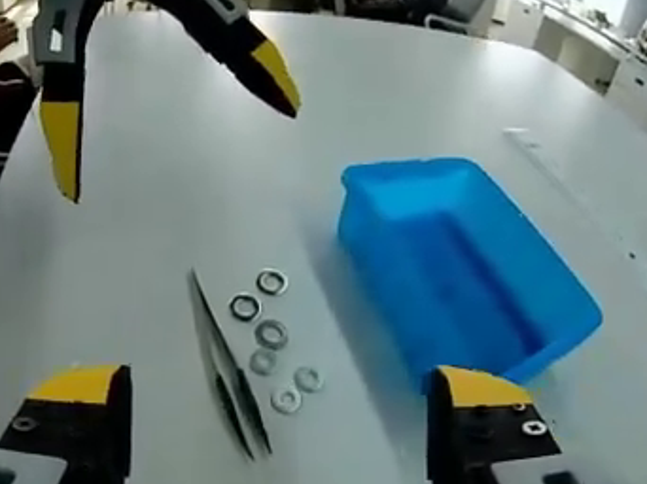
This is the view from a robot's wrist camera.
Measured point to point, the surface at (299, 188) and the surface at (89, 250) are 16.6 centimeters apart.
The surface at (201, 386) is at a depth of 19.0 centimeters.
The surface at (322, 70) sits 49.7 centimeters from the camera.
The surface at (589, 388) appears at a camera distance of 22.8 centimeters.
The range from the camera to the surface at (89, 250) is 22.9 centimeters.
